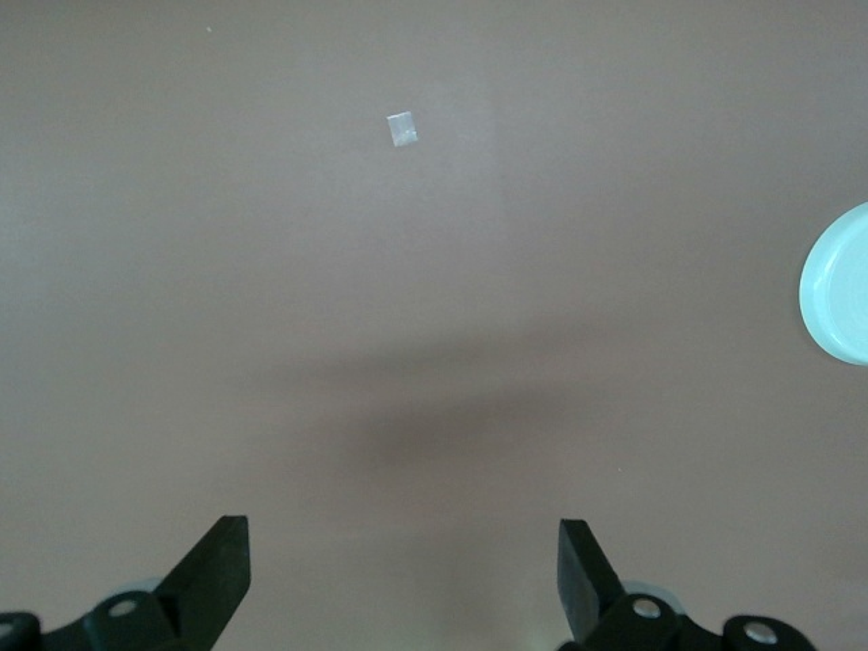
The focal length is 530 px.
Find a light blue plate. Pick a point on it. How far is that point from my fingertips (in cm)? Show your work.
Where the fingertips would meet: pixel (405, 530), depth ≈ 16.4 cm
Light blue plate: pixel (841, 301), depth ≈ 55.2 cm
Forward = object depth − fingertip depth = 55.2 − 16.4 = 38.8 cm
Right of the fingertips ≈ 43.8 cm
Down from the fingertips ≈ -9.4 cm
Distance = √(forward² + right² + down²) = √(38.8² + 43.8² + (-9.4)²) = 59.3 cm
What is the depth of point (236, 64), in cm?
51.8
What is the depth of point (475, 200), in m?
0.54
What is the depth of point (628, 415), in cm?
58.7
